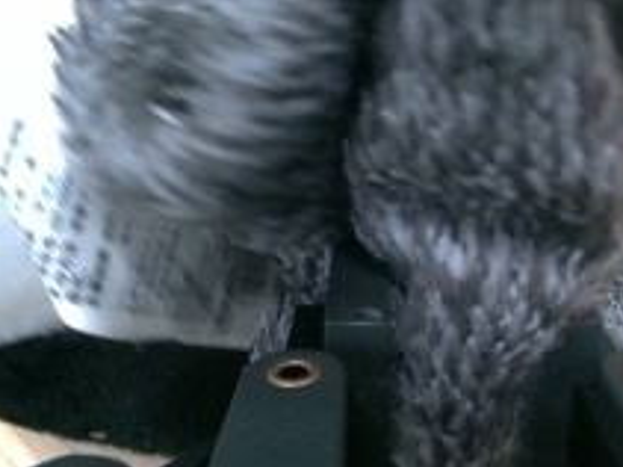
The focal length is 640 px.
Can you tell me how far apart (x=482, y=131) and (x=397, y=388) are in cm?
3.2

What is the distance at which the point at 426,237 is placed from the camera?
7.3 cm

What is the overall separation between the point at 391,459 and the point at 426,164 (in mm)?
36

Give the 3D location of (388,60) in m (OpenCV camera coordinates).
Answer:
(0.008, -0.019, 0.069)

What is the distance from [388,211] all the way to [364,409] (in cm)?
2.4

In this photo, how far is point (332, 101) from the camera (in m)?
0.073

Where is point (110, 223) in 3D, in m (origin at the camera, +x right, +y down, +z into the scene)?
(-0.026, -0.001, 0.088)

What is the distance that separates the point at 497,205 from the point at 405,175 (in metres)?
0.011

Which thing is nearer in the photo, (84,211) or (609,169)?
(609,169)

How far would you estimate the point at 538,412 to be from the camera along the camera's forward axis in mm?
75

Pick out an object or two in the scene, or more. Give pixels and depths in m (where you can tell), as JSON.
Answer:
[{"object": "fuzzy grey cloth", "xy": [482, 175], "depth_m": 0.067}, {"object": "small white cloth tag", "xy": [104, 258]}]

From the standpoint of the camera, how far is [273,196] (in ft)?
0.262

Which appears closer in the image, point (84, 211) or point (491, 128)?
point (491, 128)

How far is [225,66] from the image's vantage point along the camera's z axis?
0.234 feet

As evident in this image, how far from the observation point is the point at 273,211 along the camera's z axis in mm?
82

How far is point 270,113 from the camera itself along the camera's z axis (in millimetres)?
72

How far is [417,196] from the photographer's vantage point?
0.072 meters
